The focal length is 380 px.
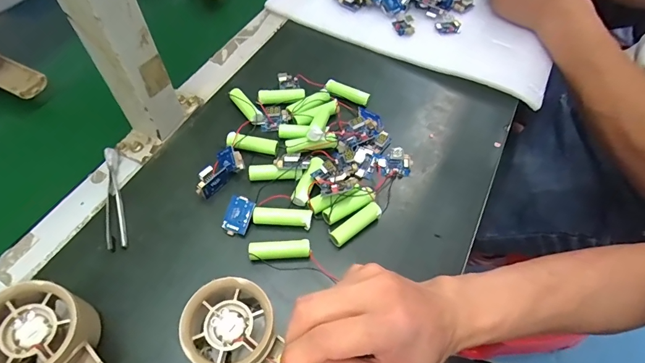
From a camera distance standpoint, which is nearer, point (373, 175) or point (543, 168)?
point (373, 175)

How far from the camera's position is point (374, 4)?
498mm

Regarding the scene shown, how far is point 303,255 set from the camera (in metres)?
0.312

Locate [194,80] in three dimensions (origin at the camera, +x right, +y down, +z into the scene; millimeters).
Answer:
(-145, -115, 433)

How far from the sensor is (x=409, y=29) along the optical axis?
47.4cm

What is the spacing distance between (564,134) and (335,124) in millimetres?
408

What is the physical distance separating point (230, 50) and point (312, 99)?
0.147m

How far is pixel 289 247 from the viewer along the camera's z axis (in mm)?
311

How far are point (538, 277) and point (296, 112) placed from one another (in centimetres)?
26.2

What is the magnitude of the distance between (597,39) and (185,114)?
466 mm

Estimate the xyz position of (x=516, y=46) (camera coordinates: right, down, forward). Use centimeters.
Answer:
(23.8, -16.6, 46.8)

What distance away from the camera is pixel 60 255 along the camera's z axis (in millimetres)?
315

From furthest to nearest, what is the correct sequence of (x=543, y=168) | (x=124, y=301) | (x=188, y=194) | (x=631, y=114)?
(x=543, y=168) → (x=631, y=114) → (x=188, y=194) → (x=124, y=301)

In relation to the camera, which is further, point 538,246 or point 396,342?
point 538,246

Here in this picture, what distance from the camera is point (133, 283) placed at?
0.303 metres

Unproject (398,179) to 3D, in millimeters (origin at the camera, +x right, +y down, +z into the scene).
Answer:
(74, -2, 371)

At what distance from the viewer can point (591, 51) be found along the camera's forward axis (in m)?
0.436

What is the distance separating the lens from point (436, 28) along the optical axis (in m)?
0.489

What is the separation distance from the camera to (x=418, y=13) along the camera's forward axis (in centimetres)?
49.3

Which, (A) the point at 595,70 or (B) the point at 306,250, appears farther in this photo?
(A) the point at 595,70

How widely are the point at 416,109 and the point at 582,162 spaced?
0.302 m

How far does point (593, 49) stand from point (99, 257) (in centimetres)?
55.2

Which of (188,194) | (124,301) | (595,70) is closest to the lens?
(124,301)
